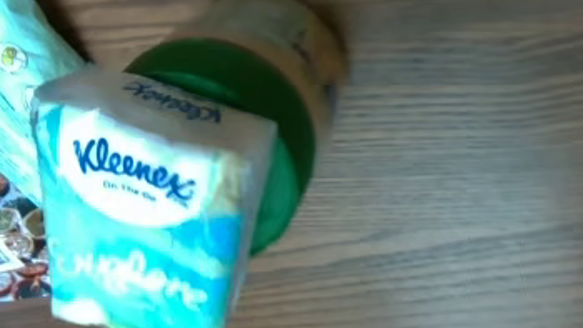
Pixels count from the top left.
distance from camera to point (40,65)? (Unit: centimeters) 22.5 centimeters.
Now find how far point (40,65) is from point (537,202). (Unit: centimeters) 21.4 centimeters.
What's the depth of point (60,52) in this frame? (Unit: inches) 9.1 inches.
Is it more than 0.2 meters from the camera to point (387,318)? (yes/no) Yes.
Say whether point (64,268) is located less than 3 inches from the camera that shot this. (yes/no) No.
